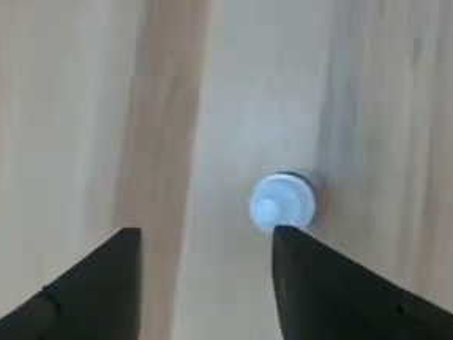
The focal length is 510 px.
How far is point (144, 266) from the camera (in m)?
0.200
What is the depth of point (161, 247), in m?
0.197
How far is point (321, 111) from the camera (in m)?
0.175
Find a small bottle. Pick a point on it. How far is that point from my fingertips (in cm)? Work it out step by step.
Where the fingertips would meet: pixel (212, 253), depth ≈ 11.0 cm
Small bottle: pixel (283, 204), depth ≈ 16.0 cm
Forward = object depth − fingertip depth = 16.0 − 11.0 = 5.0 cm
Right of the fingertips ≈ 2.7 cm
Down from the fingertips ≈ -0.6 cm
Straight-line distance = √(forward² + right² + down²) = √(5.0² + 2.7² + (-0.6)²) = 5.7 cm
